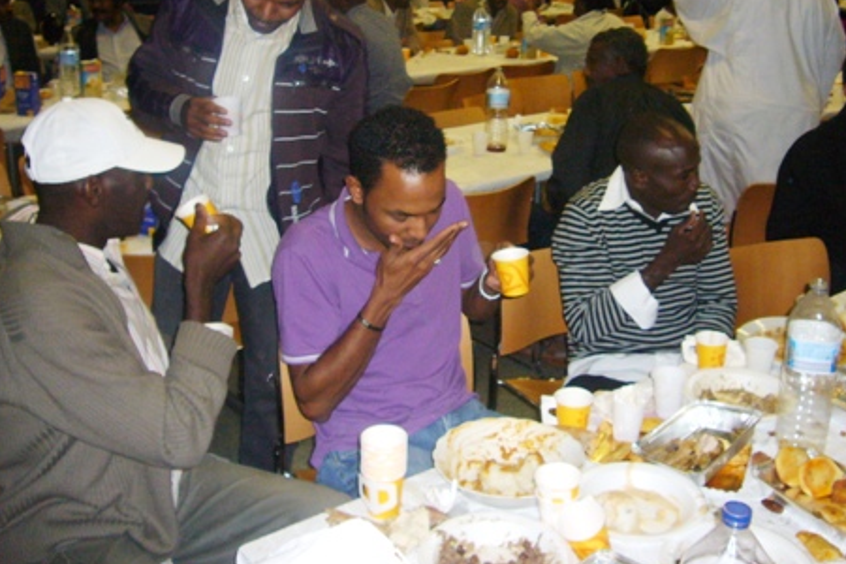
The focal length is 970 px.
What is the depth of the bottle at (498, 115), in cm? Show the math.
Endpoints: (500, 69), (495, 152)
True span ≈ 30.9 cm
Span in the image = sqrt((500 - 495)^2 + (152 - 69)^2) = 83 px
Depth = focal length * true span / span in the image = 970 * 30.9 / 83 = 361.1 cm
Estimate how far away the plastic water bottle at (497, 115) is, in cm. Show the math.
Endpoints: (498, 69), (498, 152)
True span ≈ 31.2 cm
Span in the image = 152 - 69 = 83 px
Depth = focal length * true span / span in the image = 970 * 31.2 / 83 = 364.6 cm
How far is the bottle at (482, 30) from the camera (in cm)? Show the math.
Endpoints: (483, 0), (481, 55)
True span ≈ 33.8 cm
Span in the image = sqrt((483 - 481)^2 + (55 - 0)^2) = 55 px
Depth = focal length * true span / span in the image = 970 * 33.8 / 55 = 596.1 cm
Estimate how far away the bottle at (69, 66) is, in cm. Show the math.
Endpoints: (69, 35), (70, 97)
True span ≈ 28.6 cm
Span in the image = sqrt((70 - 69)^2 + (97 - 35)^2) = 62 px
Depth = focal length * true span / span in the image = 970 * 28.6 / 62 = 447.5 cm
